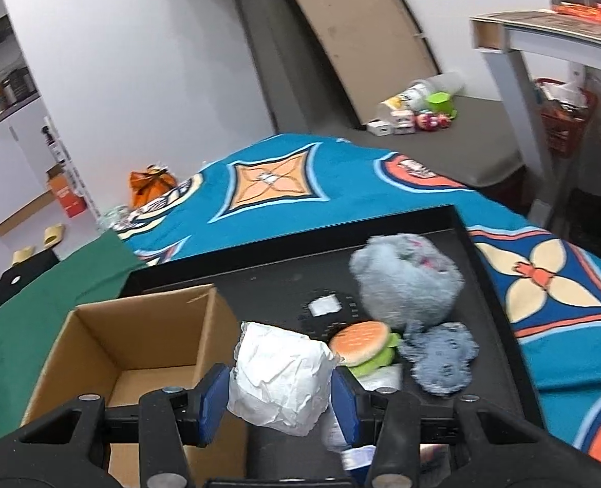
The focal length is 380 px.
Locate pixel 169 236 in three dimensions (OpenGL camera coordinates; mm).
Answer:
(-200, 13, -564)

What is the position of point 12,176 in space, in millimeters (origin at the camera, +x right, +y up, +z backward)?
(-1922, 512, -2018)

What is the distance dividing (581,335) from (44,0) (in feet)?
5.795

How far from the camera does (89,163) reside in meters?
1.452

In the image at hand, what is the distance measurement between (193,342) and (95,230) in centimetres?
161.4

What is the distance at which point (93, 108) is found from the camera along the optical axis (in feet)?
4.400

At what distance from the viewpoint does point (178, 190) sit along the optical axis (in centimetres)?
68.0

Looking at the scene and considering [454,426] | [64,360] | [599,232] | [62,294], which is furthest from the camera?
[599,232]

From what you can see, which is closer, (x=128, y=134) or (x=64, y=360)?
(x=64, y=360)

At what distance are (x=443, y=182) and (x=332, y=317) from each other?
26.8 centimetres

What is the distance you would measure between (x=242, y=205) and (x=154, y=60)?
117.6 centimetres

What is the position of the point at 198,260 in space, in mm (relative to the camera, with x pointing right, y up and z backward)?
(-120, -19, -441)

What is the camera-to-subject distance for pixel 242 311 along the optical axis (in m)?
0.393

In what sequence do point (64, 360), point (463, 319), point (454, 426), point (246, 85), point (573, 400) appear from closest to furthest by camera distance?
1. point (454, 426)
2. point (573, 400)
3. point (64, 360)
4. point (463, 319)
5. point (246, 85)

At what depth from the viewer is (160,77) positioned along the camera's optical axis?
55.80 inches

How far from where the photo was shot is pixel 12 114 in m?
1.873

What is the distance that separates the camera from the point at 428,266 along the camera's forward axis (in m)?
0.305

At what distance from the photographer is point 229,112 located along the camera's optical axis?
5.407 feet

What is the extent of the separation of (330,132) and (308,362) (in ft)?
2.440

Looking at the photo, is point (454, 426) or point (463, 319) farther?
point (463, 319)

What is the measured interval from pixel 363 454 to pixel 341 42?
0.816 meters

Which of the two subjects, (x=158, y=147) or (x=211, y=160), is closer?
(x=158, y=147)

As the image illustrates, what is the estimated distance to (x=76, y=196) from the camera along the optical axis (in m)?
1.831
